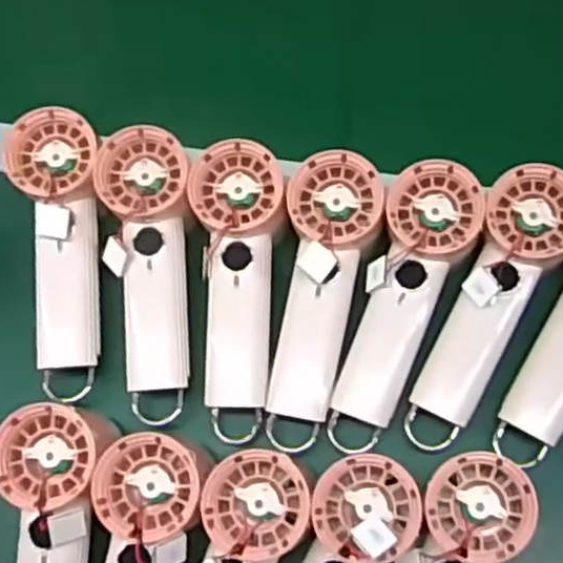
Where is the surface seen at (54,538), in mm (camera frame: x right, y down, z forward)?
(-133, 151, 446)

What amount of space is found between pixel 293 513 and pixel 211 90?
18.96 inches

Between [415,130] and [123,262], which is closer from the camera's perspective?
[123,262]

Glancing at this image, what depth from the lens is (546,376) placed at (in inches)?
18.71

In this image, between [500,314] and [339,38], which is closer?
[500,314]

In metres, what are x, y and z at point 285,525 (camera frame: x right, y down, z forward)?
(0.002, 0.142, 0.432)

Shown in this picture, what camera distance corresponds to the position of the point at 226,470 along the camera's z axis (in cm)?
44.0

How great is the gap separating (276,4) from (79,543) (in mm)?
534

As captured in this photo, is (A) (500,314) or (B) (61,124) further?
(B) (61,124)

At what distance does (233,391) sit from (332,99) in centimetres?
38.0

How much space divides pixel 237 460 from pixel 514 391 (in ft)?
0.608

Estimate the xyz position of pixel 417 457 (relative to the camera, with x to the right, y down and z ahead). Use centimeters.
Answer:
(8.8, 11.4, 47.9)

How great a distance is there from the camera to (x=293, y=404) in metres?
0.492

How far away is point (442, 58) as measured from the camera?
738 millimetres

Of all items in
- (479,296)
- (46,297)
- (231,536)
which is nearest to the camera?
(231,536)

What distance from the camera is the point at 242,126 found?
787mm

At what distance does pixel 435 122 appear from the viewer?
2.484ft

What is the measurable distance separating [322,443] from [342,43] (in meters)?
0.435

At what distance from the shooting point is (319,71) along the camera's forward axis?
0.769m

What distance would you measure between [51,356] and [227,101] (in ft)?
1.189

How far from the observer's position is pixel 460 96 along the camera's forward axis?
0.741m

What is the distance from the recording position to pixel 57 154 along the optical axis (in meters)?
0.545

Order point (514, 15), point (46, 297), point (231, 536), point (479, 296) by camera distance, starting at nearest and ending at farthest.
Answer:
1. point (231, 536)
2. point (479, 296)
3. point (46, 297)
4. point (514, 15)
